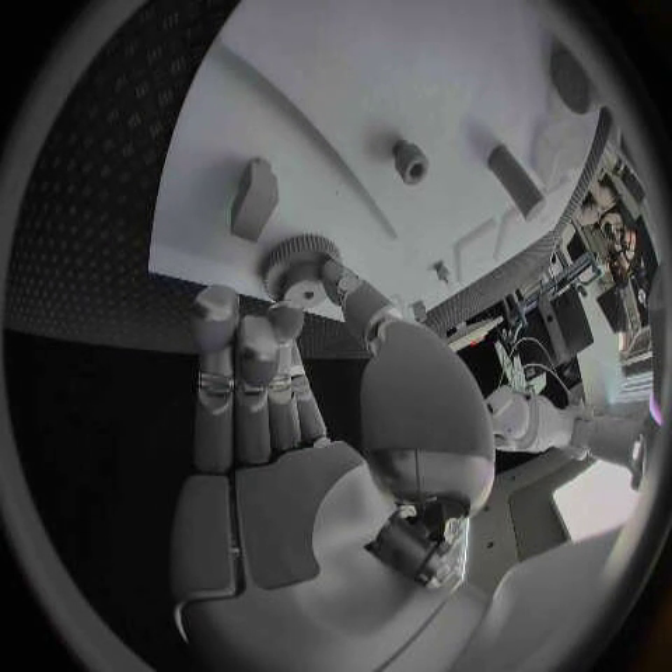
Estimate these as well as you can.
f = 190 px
1. Tell me the distance from the camera to point (248, 262). No need to be exact.
12 cm.
2. What's the distance to point (479, 305) from the camera position? No need to be exact.
47 cm.
3. Order point (338, 165) and point (308, 346) by distance to the camera: which is closest?
Point (338, 165).
